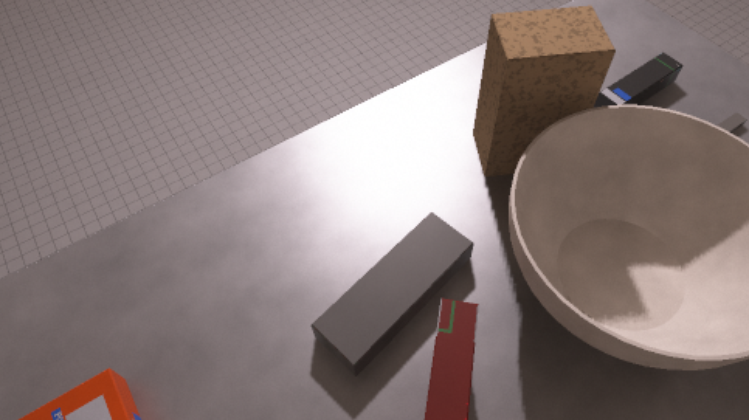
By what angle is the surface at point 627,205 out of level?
39 degrees.
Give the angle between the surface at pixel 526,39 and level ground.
0 degrees.
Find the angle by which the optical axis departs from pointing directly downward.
34 degrees.
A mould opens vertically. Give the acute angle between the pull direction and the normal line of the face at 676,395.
0 degrees.
